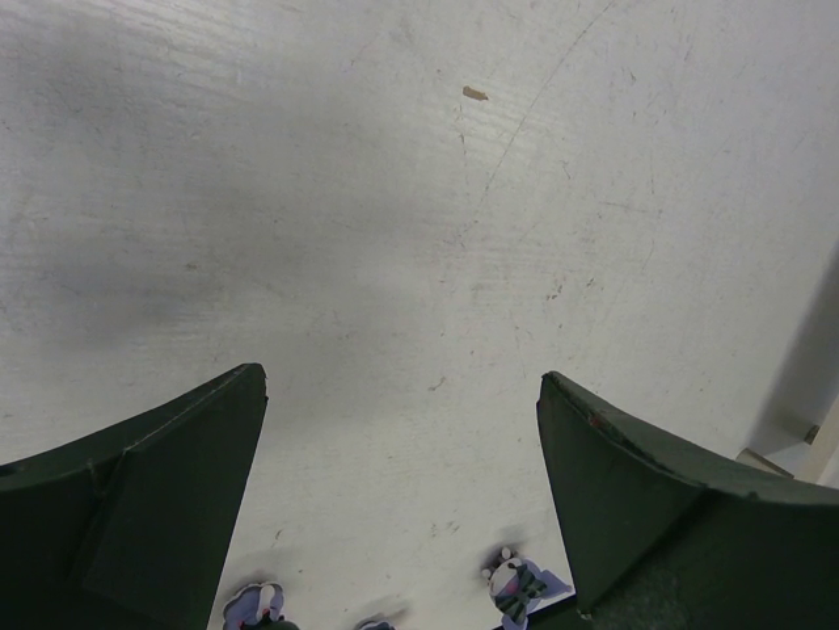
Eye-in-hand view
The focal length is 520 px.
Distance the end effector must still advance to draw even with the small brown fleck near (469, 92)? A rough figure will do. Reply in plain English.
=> The axial distance from the jaws to the small brown fleck near (469, 92) is 11 cm.
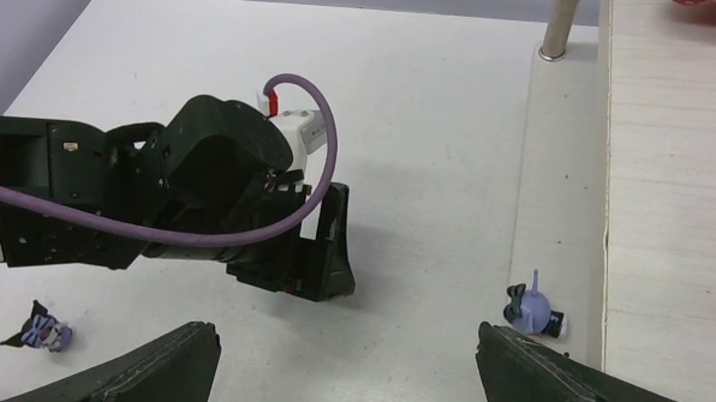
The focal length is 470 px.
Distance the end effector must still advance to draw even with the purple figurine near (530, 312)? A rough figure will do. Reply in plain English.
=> The axial distance from the jaws to the purple figurine near (530, 312) is 11 cm.
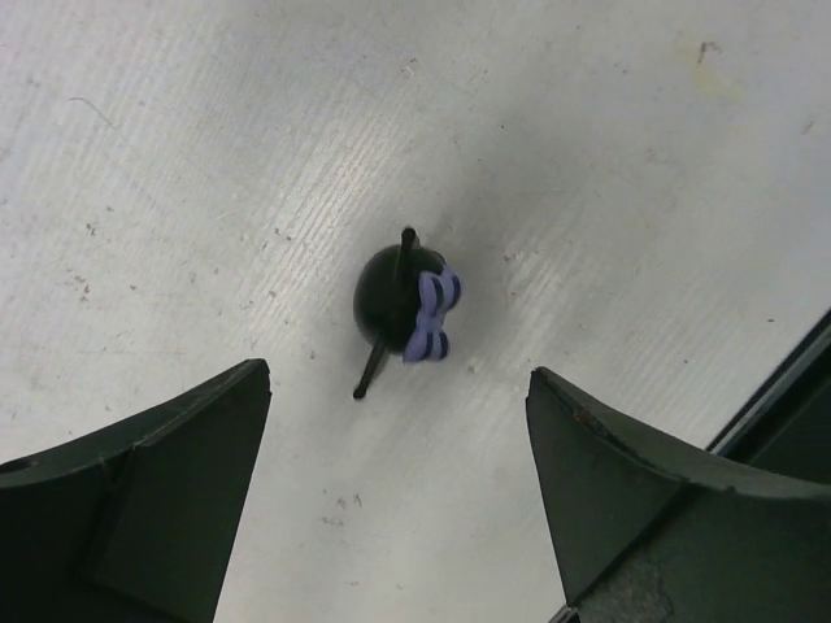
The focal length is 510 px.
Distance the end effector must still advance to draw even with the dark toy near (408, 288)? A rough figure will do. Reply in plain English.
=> The axial distance from the jaws to the dark toy near (408, 288) is 3 cm.
